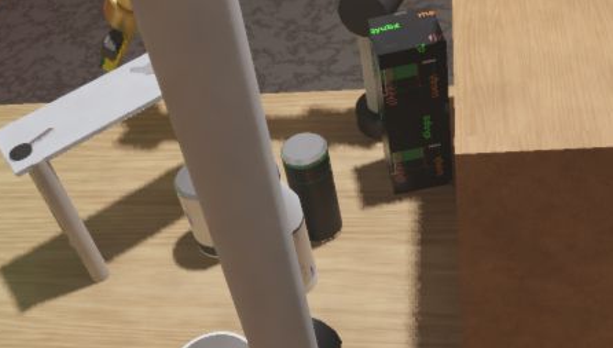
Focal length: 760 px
- the spot at pixel (234, 117) distance to camera: 423 mm
- depth reading for the can at (312, 185): 852 mm
- Distance (the spot at pixel (402, 118), the spot at pixel (296, 290)): 382 mm
- the box at (413, 98) camera range: 859 mm
- measured depth of the key at (26, 147): 816 mm
